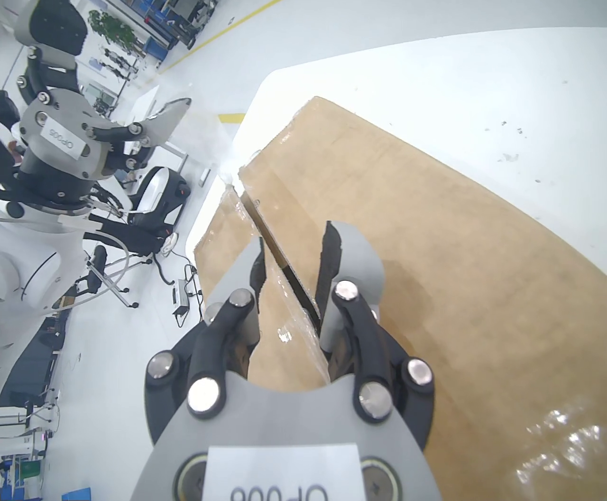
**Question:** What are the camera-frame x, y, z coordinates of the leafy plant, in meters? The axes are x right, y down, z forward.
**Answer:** -4.226, -4.733, 4.473

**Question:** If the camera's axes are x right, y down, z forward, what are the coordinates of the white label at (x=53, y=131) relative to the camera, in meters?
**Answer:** -0.203, -0.090, 0.173

